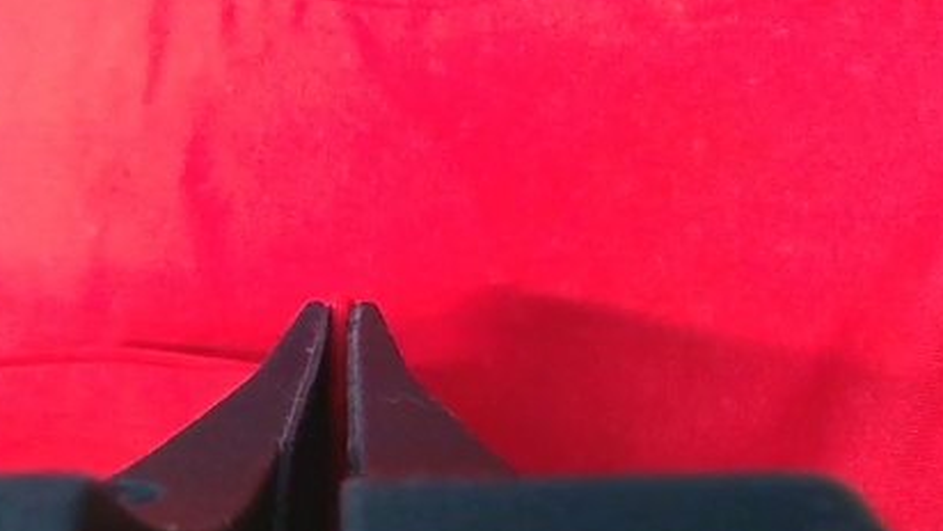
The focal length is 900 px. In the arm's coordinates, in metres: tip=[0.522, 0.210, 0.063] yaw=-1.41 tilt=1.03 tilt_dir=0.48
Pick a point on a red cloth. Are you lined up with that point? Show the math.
Red cloth: pixel (559, 5)
Spot straight below the gripper: (440, 312)
Error right in the image ~ 0.029 m
Error up in the image ~ 0.059 m
Image right, in the arm's axes = (cos(yaw), sin(yaw)) = (cos(-1.41), sin(-1.41)) = (0.160, -0.987)
Image up, in the arm's axes = (-sin(yaw), cos(yaw)) = (0.987, 0.160)
Move = error right * image right + error up * image up = 0.029 * (0.160, -0.987) + 0.059 * (0.987, 0.160) = (0.063, -0.019) m
New position = tip + move = (0.522, 0.210) + (0.063, -0.019) = (0.585, 0.191) m
Distance to move = sqrt(0.063**2 + (-0.019)**2) = 0.066 m
Lined up (within 0.02 m)? 0.066 >= 0.02, so no
